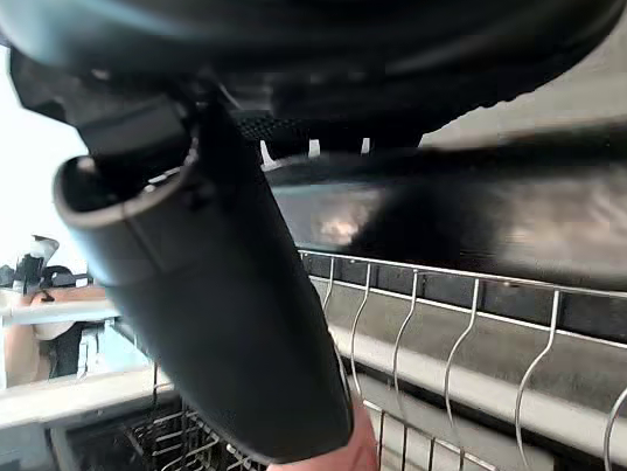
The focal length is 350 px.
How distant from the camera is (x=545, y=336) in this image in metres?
0.178

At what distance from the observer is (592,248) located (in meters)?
0.075

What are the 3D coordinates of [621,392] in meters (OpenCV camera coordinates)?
(0.147, 0.074, 0.163)

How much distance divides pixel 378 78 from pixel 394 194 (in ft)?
0.153

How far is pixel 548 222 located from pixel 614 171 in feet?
0.053

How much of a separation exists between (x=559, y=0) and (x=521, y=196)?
0.133 feet

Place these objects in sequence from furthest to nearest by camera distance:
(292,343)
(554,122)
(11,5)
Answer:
(554,122) > (292,343) > (11,5)

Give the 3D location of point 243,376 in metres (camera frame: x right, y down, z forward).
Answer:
(-0.013, 0.026, 0.064)

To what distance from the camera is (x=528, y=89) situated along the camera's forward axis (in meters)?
0.063

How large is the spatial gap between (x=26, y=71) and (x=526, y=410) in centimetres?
22.8

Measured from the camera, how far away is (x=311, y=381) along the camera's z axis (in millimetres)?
71

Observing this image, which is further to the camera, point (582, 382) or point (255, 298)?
point (582, 382)

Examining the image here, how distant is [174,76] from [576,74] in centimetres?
16.7

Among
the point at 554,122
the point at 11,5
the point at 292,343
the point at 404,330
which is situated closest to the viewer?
the point at 11,5

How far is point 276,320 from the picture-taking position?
64 millimetres

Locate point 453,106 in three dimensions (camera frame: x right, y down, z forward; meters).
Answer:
(0.025, -0.023, 0.065)

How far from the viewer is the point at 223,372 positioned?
6.3cm

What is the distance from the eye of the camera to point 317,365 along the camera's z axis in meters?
0.073

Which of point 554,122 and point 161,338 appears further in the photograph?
point 554,122

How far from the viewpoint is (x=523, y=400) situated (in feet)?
0.604

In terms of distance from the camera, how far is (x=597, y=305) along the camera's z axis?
0.464 feet

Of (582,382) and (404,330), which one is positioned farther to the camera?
(404,330)

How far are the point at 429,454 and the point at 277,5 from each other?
23.6 centimetres
